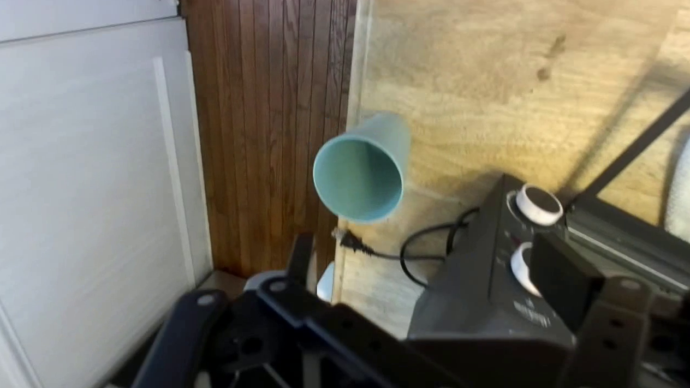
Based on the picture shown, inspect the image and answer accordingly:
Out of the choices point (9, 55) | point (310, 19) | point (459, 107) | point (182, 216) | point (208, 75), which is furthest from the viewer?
point (182, 216)

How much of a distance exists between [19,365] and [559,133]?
1500 millimetres

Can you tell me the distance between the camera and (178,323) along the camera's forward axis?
9.8 centimetres

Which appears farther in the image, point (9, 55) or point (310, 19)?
point (310, 19)

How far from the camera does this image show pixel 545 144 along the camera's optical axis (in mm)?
423

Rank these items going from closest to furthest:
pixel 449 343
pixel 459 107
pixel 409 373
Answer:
pixel 409 373
pixel 449 343
pixel 459 107

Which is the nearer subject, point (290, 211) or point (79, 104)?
point (79, 104)

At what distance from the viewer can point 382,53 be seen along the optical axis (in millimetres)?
434

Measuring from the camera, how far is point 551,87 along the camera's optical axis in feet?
1.299

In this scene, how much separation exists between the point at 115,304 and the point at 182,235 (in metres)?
0.389

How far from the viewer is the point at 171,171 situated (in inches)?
63.19

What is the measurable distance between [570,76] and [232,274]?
195.9 centimetres

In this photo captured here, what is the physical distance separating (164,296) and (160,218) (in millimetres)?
395

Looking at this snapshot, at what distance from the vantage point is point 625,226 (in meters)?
0.401

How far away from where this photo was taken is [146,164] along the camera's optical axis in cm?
145.1

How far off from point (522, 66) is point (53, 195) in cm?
124.5

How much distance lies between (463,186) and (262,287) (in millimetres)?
399

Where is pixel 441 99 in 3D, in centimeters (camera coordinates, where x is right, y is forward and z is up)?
(10.6, 43.6, 10.4)

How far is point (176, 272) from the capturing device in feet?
5.957

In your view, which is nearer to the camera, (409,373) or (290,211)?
(409,373)

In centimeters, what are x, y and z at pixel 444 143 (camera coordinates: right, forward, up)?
(11.4, 45.9, 5.8)

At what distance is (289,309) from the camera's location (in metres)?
0.105

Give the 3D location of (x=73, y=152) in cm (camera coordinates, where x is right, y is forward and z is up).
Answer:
(-77.8, 115.9, 11.9)
